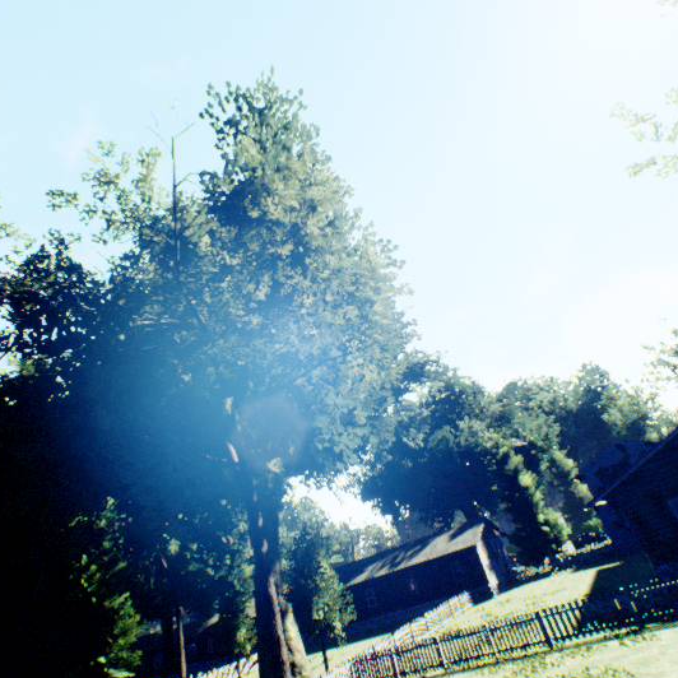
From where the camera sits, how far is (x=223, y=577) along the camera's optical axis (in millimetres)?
56655

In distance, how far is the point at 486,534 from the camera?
43.6 meters

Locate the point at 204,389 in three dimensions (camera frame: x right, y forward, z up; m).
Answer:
(-5.51, 17.12, -2.05)

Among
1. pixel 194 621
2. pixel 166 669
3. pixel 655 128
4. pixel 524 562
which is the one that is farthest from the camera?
pixel 194 621

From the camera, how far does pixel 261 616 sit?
27.2 meters

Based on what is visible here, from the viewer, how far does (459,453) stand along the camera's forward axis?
179 feet

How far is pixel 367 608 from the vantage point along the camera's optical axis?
43.3m

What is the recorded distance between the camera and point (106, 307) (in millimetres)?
15232

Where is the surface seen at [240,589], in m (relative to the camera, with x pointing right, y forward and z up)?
(-8.91, 38.33, -22.74)

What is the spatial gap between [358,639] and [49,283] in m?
41.3

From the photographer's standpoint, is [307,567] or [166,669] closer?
[307,567]

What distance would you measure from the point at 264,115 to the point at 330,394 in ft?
63.4

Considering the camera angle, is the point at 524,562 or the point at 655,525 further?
the point at 524,562

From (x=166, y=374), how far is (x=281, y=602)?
63.6 ft

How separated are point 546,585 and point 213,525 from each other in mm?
29007

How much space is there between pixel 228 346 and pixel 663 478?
22.6 meters

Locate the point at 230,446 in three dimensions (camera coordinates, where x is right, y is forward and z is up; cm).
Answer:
(-453, 1742, -448)

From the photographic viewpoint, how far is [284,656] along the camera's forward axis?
1336 centimetres

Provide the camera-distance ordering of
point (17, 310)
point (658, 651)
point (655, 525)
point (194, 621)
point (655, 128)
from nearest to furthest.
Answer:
point (658, 651) < point (17, 310) < point (655, 525) < point (655, 128) < point (194, 621)

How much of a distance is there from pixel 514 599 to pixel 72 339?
3577 cm

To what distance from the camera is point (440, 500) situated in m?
53.7

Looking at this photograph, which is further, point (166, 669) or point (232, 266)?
point (166, 669)

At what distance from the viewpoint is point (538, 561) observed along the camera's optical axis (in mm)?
43003
